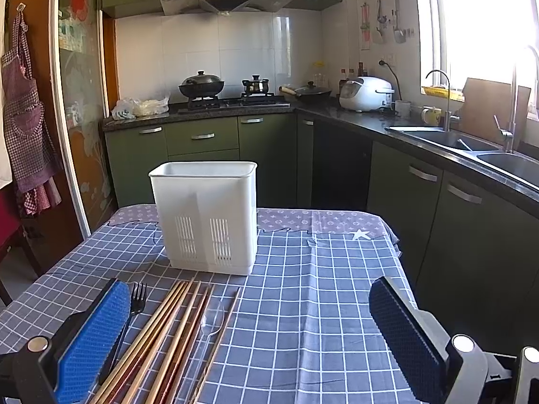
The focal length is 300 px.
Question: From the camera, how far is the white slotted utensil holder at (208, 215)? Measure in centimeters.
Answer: It's about 39.4 centimeters away.

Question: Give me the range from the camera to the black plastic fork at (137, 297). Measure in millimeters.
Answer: It's about 386 millimeters away.

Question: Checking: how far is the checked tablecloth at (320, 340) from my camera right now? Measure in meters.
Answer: It's about 0.305 meters away.

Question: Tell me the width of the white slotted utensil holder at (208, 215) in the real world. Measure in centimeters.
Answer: Close to 14.2 centimeters.

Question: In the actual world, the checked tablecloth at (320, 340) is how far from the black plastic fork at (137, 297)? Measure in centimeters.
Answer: Looks like 25.5 centimeters.

